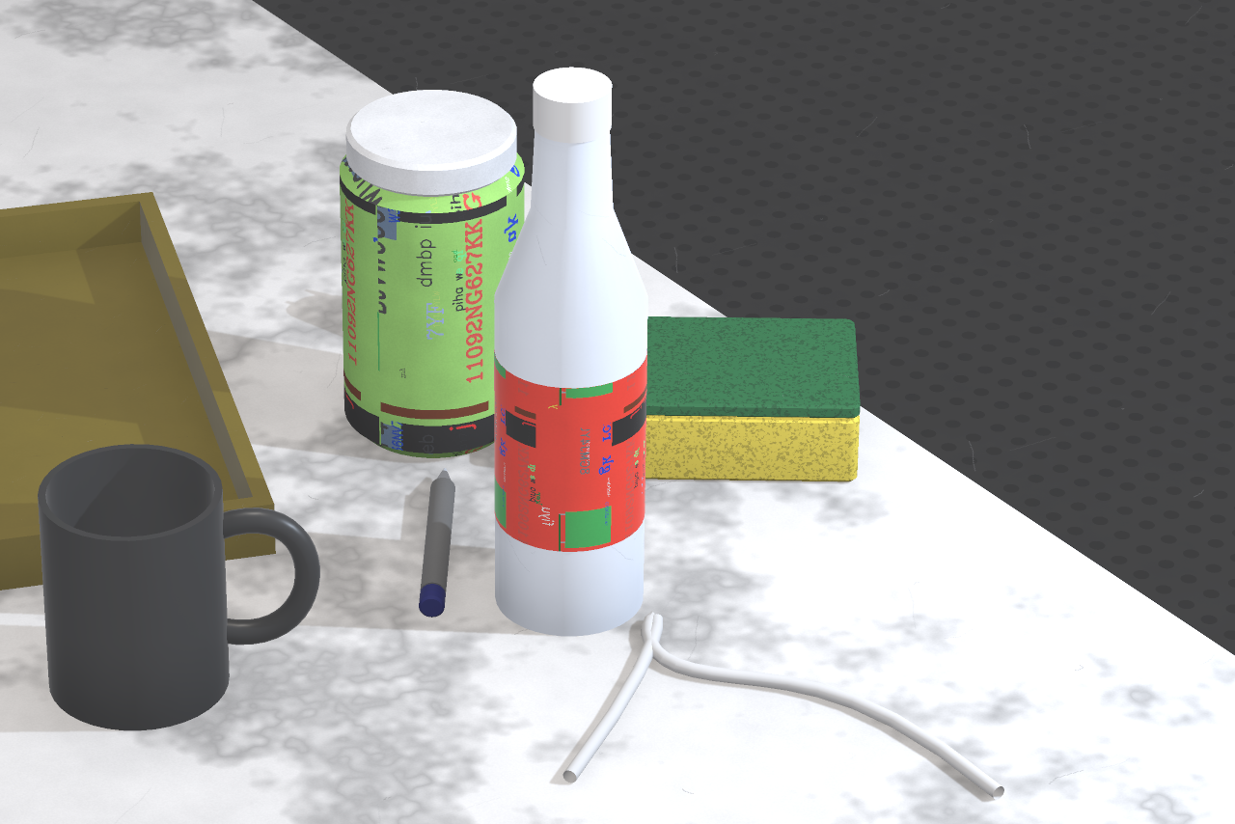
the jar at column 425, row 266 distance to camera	6.6 ft.
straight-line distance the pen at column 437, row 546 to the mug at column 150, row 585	0.5 ft.
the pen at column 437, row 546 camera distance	6.5 ft.
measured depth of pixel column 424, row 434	6.7 ft.
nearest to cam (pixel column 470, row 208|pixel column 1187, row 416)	Pixel column 470, row 208.
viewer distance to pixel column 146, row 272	7.2 ft.
